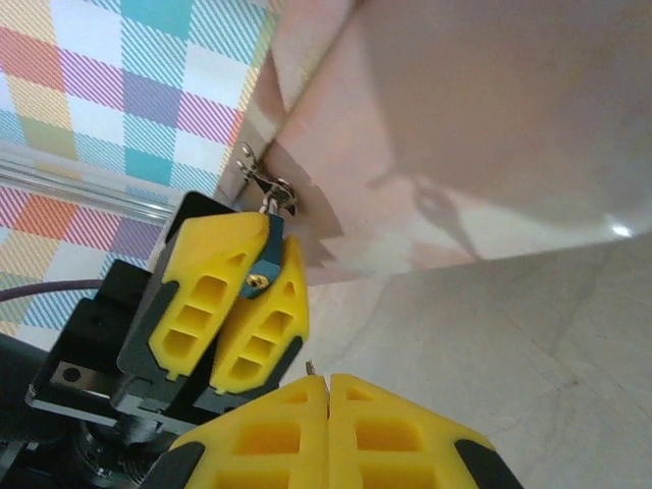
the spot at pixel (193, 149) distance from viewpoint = 735 millimeters
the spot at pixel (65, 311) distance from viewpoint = 739 millimeters
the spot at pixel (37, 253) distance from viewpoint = 768 millimeters
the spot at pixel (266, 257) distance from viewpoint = 140 millimeters
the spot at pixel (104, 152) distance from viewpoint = 758 millimeters
